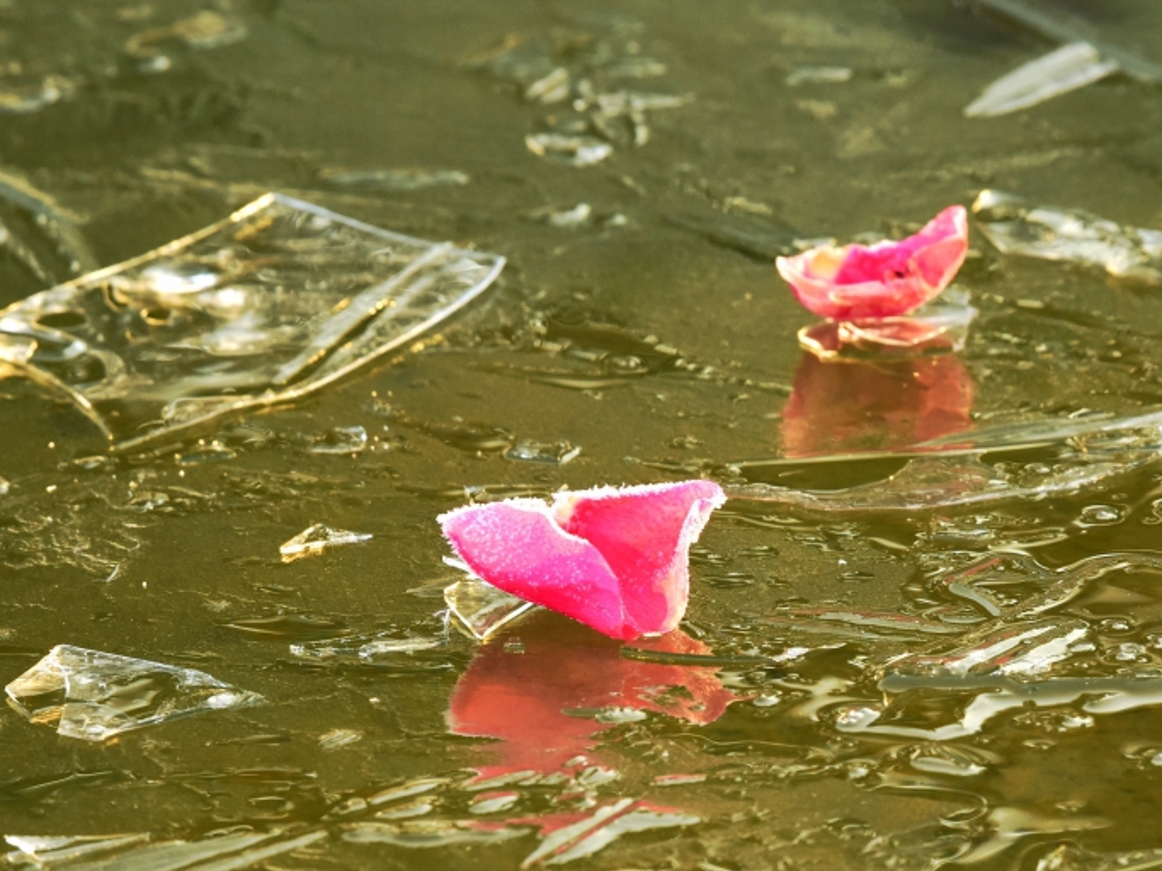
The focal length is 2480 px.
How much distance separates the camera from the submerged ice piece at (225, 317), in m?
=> Relative to the camera, the submerged ice piece at (225, 317) sits at a depth of 0.490 metres.
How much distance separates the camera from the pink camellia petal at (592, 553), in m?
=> Relative to the camera, the pink camellia petal at (592, 553) sits at a depth of 0.373 metres.
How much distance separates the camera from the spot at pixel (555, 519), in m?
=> Relative to the camera, the spot at pixel (555, 519) sits at a depth of 0.380 metres.
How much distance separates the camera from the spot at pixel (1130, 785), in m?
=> Relative to the camera, the spot at pixel (1130, 785) sits at a depth of 0.350 metres.
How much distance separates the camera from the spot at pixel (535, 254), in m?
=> Relative to the camera, the spot at pixel (535, 254) sits at a depth of 0.515 metres.
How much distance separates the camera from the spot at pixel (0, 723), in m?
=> Relative to the camera, the spot at pixel (0, 723) sits at a depth of 0.369 metres.
